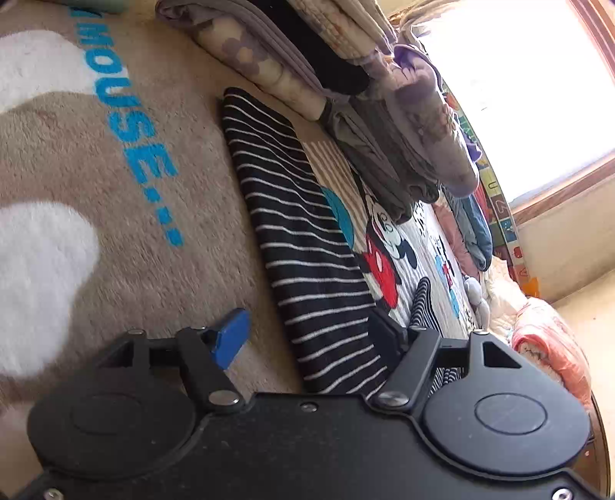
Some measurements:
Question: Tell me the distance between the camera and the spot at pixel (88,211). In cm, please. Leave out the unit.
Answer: 9.6

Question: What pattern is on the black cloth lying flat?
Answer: It has thin white stripes.

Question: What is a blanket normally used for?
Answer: Keeping warm in bed

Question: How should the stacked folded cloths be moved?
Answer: Support the stack from underneath and keep it level so the folds stay neat.

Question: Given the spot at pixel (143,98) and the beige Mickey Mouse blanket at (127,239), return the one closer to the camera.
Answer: beige Mickey Mouse blanket at (127,239)

